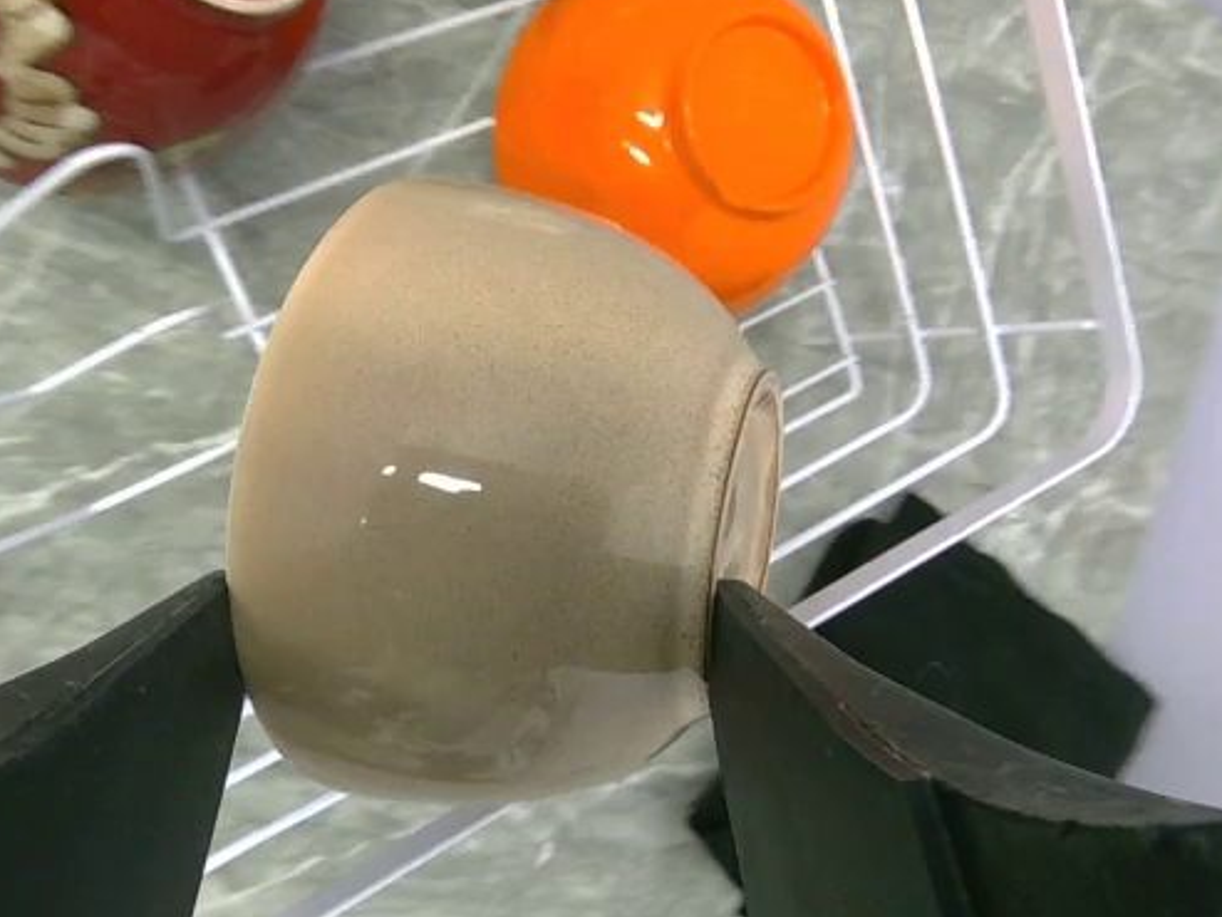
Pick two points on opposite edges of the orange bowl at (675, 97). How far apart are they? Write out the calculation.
Actual span ≈ 10.4 cm
Opposite edges: (529, 24), (842, 196)
Apparent span = √((842 − 529)² + (196 − 24)²) = 357 px
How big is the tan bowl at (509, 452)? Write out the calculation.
Actual span ≈ 9.0 cm
Opposite edges: (456, 800), (550, 207)
Apparent span = √((550 − 456)² + (800 − 207)²) = 600 px
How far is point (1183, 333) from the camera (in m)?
0.451
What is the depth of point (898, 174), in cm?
38.0
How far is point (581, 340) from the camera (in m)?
0.135
